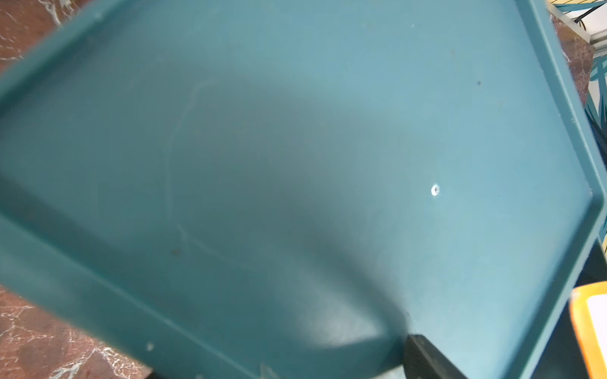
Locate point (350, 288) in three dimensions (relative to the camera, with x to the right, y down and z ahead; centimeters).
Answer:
(1.6, 3.1, 8.4)

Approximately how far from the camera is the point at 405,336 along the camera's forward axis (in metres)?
0.093

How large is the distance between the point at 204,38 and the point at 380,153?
6.3cm

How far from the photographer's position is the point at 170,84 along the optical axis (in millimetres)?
65

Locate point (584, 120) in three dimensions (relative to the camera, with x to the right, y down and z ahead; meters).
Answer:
(0.139, -0.032, 0.128)

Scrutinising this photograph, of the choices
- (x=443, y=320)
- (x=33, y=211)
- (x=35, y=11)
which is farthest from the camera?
(x=35, y=11)

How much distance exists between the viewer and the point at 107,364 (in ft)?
0.788

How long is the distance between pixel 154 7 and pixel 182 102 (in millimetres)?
22

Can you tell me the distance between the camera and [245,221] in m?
0.071

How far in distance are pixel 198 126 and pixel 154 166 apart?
0.048 ft

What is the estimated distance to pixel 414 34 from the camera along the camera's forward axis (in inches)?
3.86

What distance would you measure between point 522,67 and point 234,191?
146 mm

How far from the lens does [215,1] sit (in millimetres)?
70

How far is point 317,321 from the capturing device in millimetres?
79

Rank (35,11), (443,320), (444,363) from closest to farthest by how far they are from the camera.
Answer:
(444,363) < (443,320) < (35,11)

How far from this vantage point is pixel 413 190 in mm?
96

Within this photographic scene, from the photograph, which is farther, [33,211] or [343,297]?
[343,297]

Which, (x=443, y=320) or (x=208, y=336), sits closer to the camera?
(x=208, y=336)

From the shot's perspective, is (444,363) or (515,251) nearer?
(444,363)

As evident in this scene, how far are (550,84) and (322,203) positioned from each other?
126 millimetres

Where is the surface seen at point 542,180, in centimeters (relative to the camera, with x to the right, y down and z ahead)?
(11.3, -0.4, 12.1)

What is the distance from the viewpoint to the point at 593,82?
1.956 ft

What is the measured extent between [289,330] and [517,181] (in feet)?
0.377
